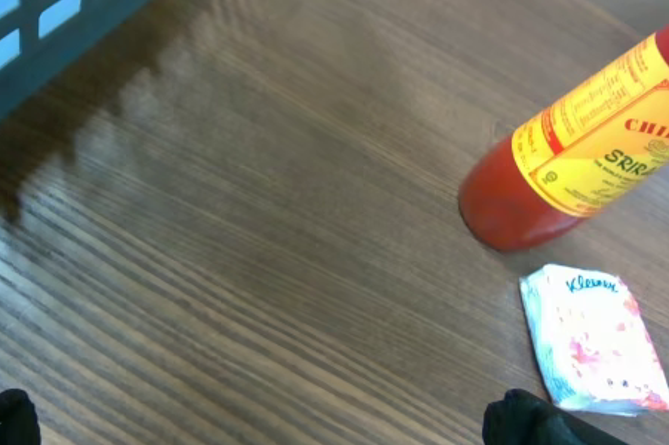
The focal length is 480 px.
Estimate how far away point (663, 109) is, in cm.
19.3
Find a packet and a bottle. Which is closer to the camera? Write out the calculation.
Packet: at (600, 364), depth ≈ 23.4 cm
Bottle: at (646, 109), depth ≈ 19.7 cm
Comparison: 19.7 < 23.4
Closer: bottle
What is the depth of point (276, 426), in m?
0.20
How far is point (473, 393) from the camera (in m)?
0.23
